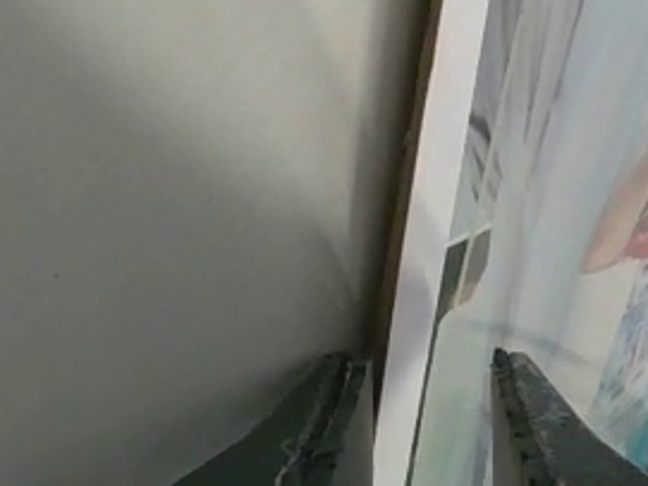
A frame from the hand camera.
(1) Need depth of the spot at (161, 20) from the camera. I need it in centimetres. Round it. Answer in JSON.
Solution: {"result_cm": 11}
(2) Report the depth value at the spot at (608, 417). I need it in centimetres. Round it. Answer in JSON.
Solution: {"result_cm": 25}
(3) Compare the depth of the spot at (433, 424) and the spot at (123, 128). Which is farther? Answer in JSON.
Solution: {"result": "spot at (433, 424)"}
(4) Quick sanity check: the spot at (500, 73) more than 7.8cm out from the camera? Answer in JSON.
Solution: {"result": true}
